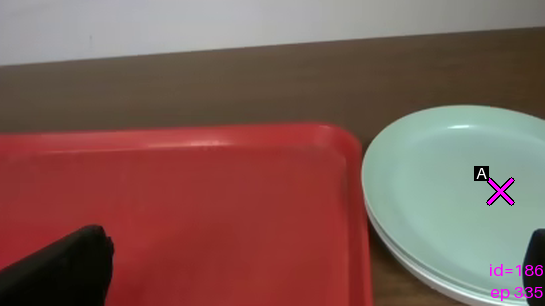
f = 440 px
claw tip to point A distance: 0.27 metres.
